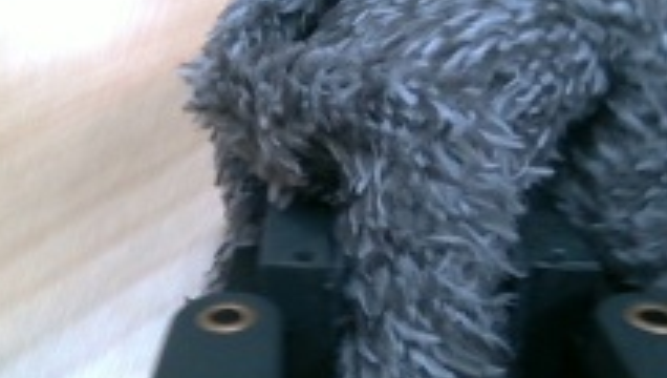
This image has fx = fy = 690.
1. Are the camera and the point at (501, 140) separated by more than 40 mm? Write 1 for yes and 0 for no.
1
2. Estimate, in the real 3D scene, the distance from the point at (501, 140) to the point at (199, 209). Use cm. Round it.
Roughly 7 cm.
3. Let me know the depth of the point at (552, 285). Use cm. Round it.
Roughly 8 cm.
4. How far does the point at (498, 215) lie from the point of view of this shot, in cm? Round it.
Roughly 8 cm.
